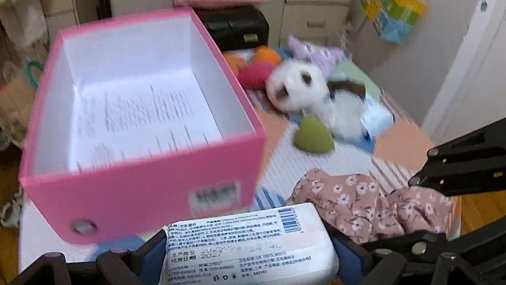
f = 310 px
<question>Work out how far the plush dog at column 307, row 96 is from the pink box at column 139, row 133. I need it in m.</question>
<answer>0.224</answer>
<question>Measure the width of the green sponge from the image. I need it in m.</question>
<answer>0.052</answer>
